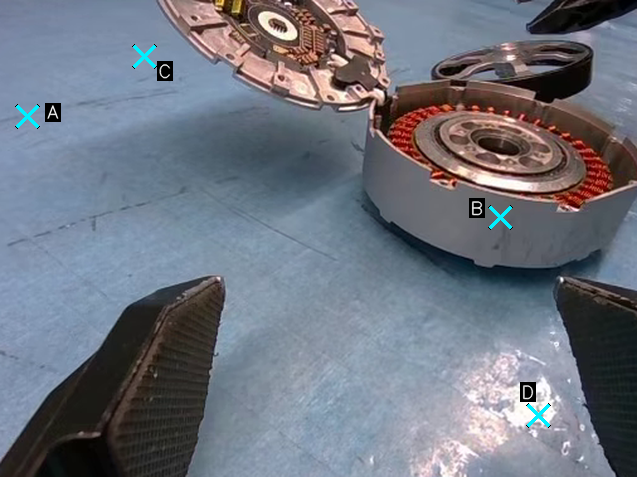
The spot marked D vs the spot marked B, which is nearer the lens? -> The spot marked D
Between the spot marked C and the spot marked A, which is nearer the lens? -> The spot marked A
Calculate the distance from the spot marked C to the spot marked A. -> 9.4 cm
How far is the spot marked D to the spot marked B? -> 5.4 cm
